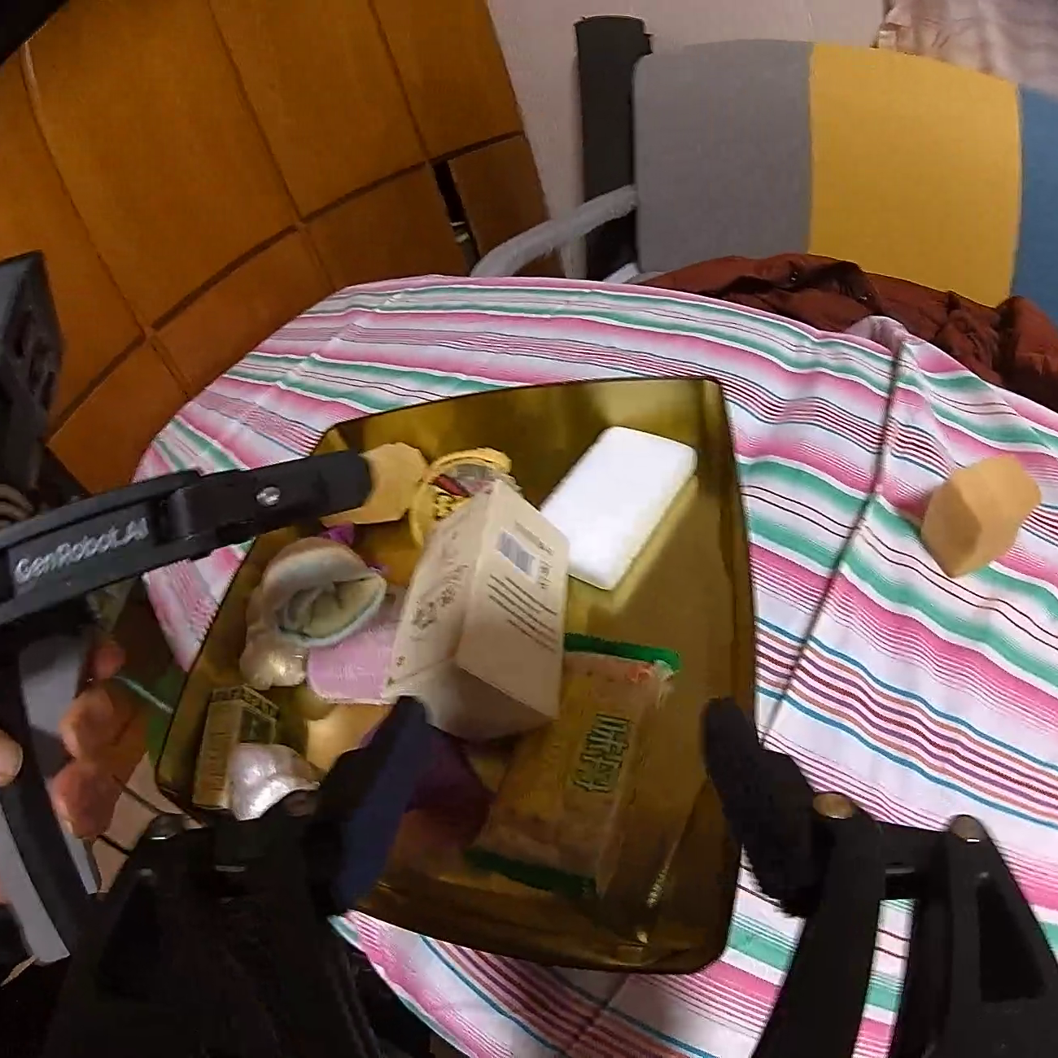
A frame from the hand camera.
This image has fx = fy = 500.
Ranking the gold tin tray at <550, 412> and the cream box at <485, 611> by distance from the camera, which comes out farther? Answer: The gold tin tray, I'd say.
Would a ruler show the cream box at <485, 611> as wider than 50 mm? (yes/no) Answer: yes
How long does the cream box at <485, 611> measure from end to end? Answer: It's about 109 mm long.
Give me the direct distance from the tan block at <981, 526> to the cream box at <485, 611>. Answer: Somewhere around 229 mm.
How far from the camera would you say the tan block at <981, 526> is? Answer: Around 175 mm.
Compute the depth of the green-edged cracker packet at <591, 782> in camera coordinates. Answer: I'd say 169 mm.
